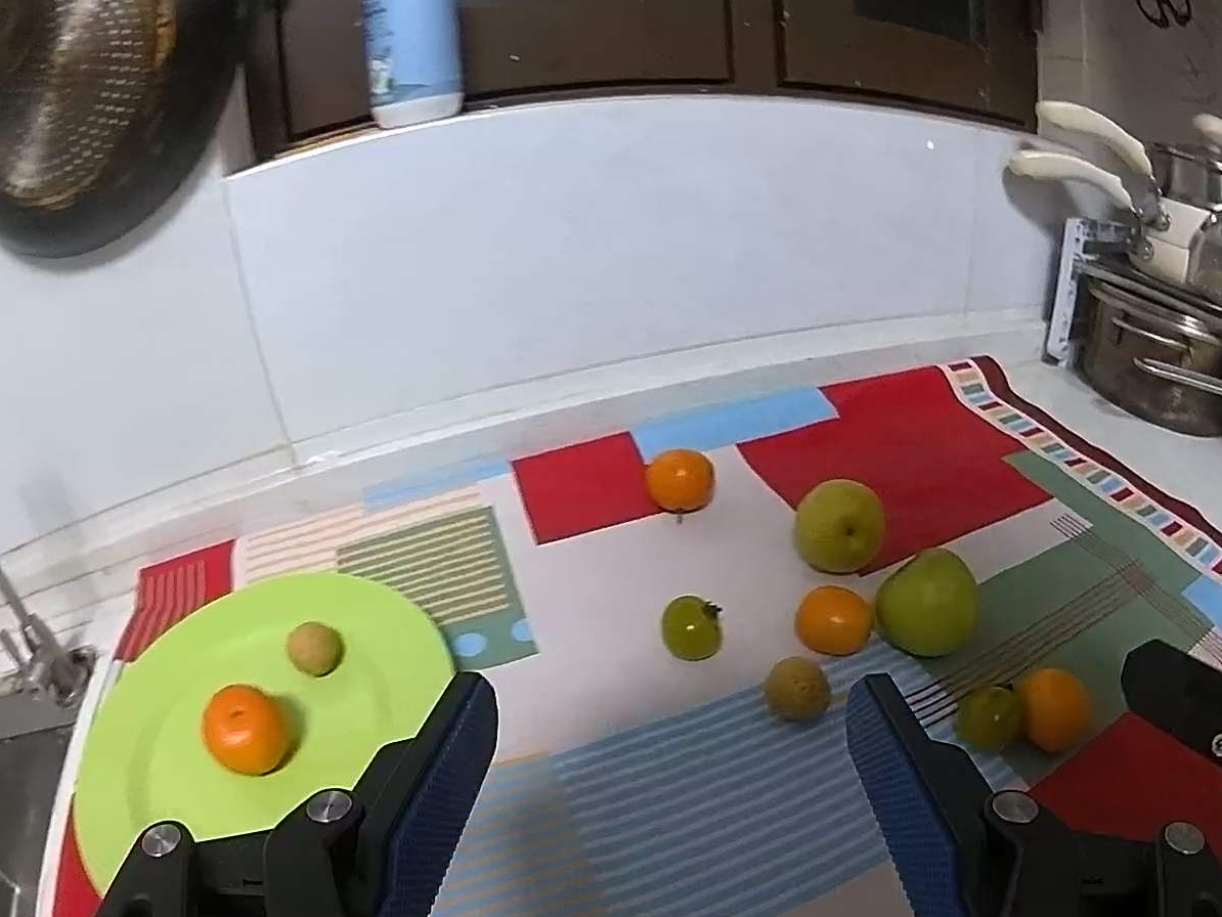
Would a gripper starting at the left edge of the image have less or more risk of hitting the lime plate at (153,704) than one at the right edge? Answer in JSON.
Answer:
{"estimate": "more"}
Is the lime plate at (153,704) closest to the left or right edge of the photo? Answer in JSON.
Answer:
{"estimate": "left"}
